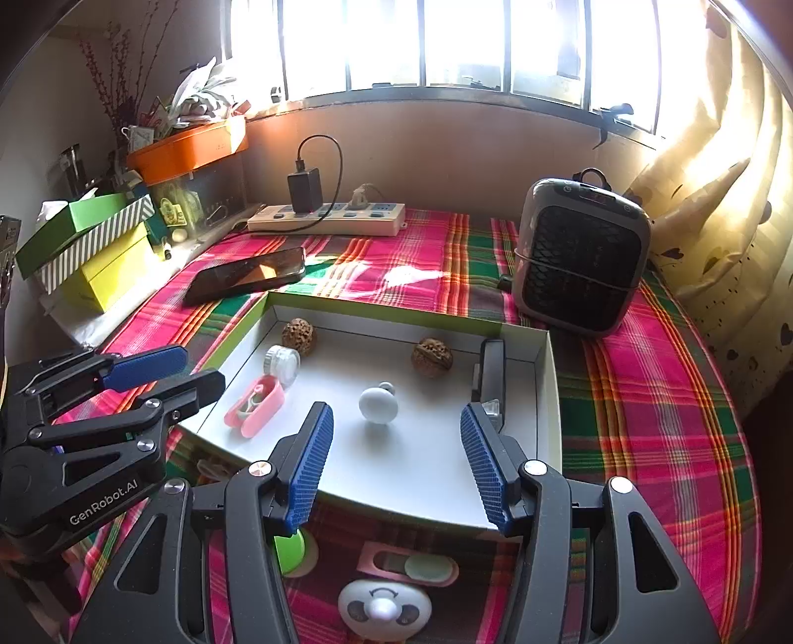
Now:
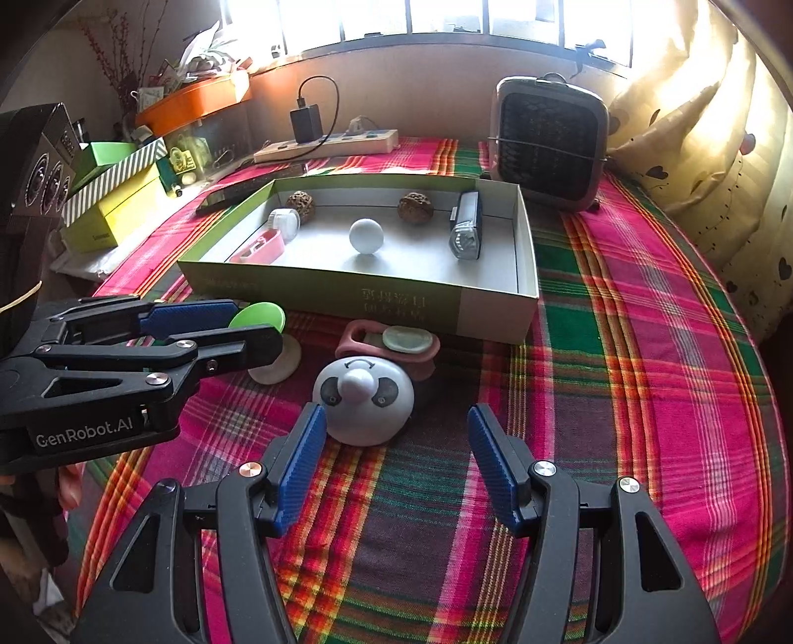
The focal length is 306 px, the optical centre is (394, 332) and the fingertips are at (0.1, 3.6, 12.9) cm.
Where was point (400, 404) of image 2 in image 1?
[420, 621]
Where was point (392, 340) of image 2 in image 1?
[414, 572]
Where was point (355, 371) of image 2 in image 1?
[380, 601]
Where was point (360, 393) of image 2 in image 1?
[385, 618]
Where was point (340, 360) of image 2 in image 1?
[364, 585]
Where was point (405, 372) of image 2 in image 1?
[425, 593]
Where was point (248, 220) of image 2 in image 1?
[241, 347]
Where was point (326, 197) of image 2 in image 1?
[329, 322]
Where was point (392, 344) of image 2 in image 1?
[414, 575]
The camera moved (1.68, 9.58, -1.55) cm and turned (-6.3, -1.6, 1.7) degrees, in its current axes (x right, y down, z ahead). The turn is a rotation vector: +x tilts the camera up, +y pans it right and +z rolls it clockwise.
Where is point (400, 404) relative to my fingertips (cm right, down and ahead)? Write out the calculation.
In image 1: (420, 621)
Lens distortion: too large to triangulate
Depth by eye ≈ 12.5 cm
Right of the camera = (x - centre x) * depth / focal length = (400 - 394) * 12.5 / 306 = 0.2 cm
Down from the camera = (y - centre y) * depth / focal length = (404 - 332) * 12.5 / 306 = 2.9 cm
From the fingertips = (right, down, depth) - fingertips = (0.2, 2.9, 12.5) - (0.1, 3.6, 12.9) = (0.1, -0.7, -0.4) cm
Between the fingers? yes
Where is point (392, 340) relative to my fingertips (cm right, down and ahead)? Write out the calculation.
In image 1: (414, 572)
Lens distortion: too large to triangulate
Depth by eye ≈ 13.8 cm
Right of the camera = (x - centre x) * depth / focal length = (392 - 394) * 13.8 / 306 = -0.1 cm
Down from the camera = (y - centre y) * depth / focal length = (340 - 332) * 13.8 / 306 = 0.4 cm
From the fingertips = (right, down, depth) - fingertips = (-0.1, 0.4, 13.8) - (0.1, 3.6, 12.9) = (-0.2, -3.2, 0.9) cm
Between the fingers? no
